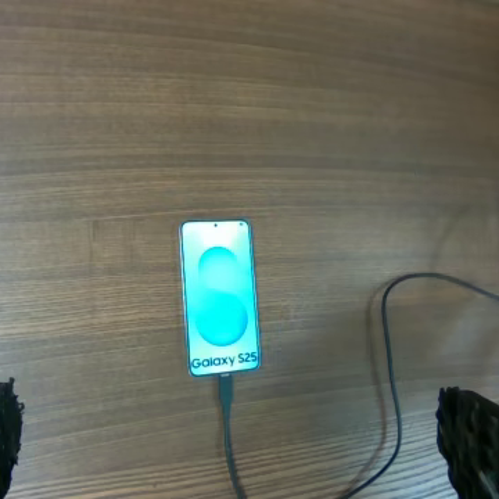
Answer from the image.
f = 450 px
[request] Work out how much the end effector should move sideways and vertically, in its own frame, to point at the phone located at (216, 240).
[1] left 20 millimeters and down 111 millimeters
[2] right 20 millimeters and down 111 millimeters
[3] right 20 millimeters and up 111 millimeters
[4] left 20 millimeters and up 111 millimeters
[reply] 1
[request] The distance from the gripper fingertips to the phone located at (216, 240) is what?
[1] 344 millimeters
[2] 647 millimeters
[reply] 1
